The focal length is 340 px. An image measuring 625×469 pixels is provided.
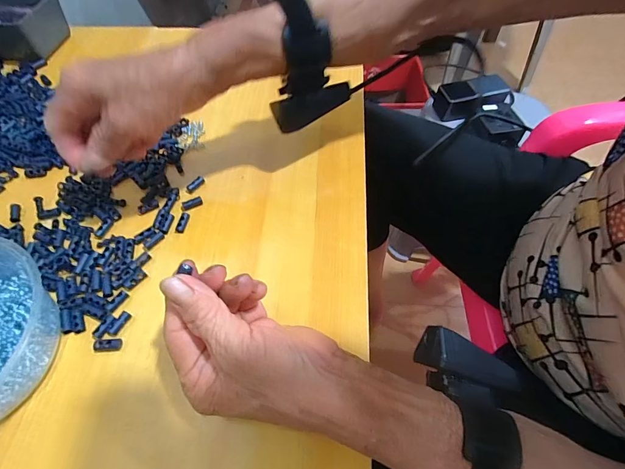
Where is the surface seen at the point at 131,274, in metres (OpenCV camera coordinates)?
(-0.152, 0.033, 0.286)

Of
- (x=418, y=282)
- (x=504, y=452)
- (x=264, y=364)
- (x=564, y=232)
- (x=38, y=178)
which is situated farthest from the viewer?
(x=418, y=282)

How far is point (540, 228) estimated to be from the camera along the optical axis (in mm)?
341

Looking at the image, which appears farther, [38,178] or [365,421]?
[38,178]

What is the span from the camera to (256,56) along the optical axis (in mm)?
249

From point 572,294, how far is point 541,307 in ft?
0.095

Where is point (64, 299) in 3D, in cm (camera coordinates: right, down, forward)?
(-20.0, 5.3, 27.5)

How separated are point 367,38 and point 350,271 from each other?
0.612 ft

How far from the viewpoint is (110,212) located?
0.316 metres

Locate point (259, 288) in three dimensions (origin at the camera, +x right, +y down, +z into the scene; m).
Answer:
(-0.034, 0.035, 0.218)

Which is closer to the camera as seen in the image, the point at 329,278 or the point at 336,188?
the point at 329,278

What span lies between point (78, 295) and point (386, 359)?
23.54 inches

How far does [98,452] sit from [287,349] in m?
0.153

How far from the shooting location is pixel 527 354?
12.68 inches

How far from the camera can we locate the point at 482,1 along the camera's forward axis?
0.251m

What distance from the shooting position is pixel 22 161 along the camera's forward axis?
1.163 feet

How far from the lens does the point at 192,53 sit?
0.239m

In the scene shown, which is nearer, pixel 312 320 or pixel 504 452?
pixel 504 452

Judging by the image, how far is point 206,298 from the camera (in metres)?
0.193

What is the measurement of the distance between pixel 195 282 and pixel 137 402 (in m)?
0.114

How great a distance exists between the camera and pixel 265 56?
0.825 ft

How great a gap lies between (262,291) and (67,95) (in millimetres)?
187

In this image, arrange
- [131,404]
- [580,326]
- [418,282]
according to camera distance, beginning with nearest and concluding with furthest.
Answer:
[131,404], [580,326], [418,282]
